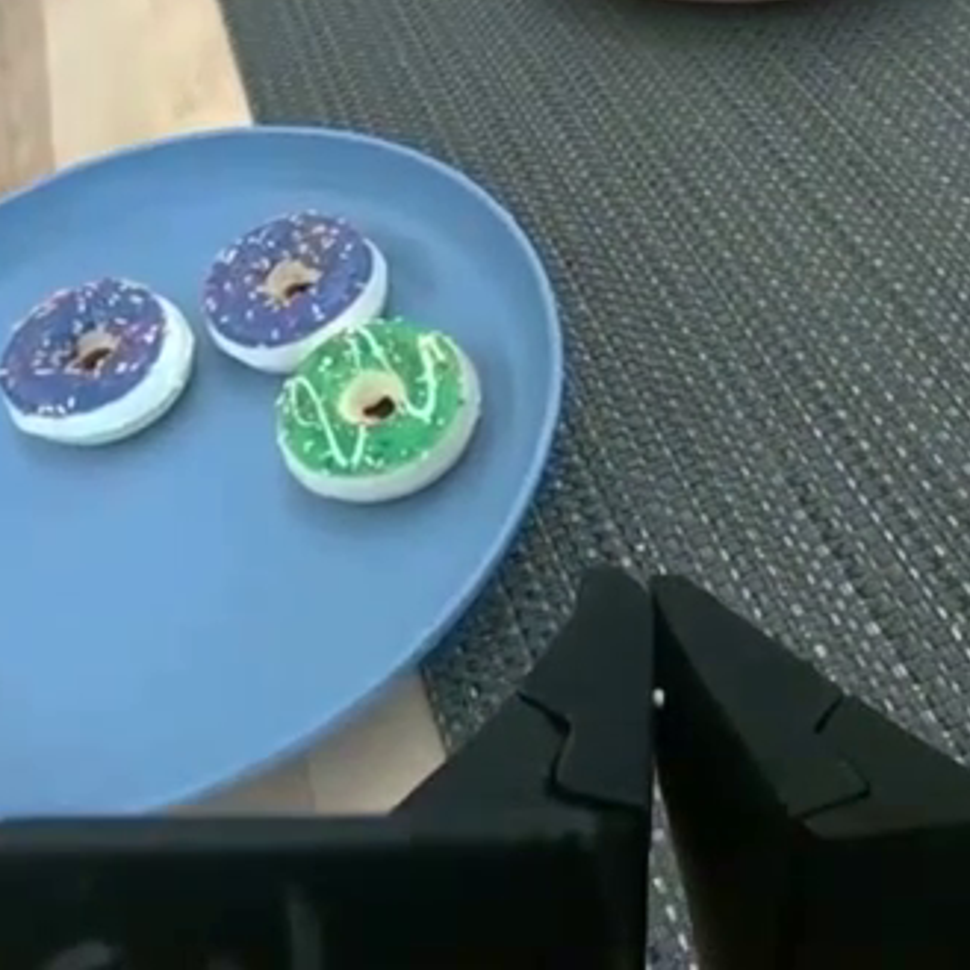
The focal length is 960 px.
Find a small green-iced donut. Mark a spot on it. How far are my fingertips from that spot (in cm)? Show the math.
Where the fingertips would meet: at (644, 611), depth ≈ 10.9 cm
Small green-iced donut: at (378, 405), depth ≈ 22.9 cm
Ahead = object depth - fingertip depth = 22.9 - 10.9 = 12.0 cm
Right of the fingertips ≈ -5.2 cm
Down from the fingertips ≈ -2.8 cm
Total distance = √(ahead² + right² + down²) = √(12.0² + (-5.2)² + (-2.8)²) = 13.4 cm
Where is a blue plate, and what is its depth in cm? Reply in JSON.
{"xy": [36, 629], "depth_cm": 21.3}
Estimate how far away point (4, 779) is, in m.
0.187
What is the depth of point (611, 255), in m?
0.276
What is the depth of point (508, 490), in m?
0.213
